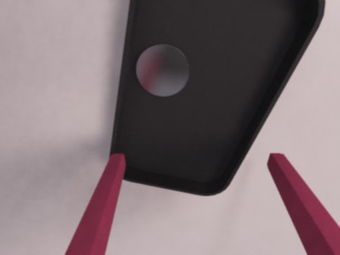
Which is the more distant of point (x=10, y=82) and point (x=283, y=235)?
Answer: It would be point (x=283, y=235).
does the tray located at (x=216, y=91) sit further than 2 in away from the lens
Return a boolean.
Answer: true
please estimate depth for the coin located at (x=162, y=69)
Report lengths in inches.
Answer: About 3.8 in.
what's the real distance the tray located at (x=216, y=91) to the coin located at (x=162, y=69)
Report lengths in inches.
Answer: The distance is about 1.1 in.
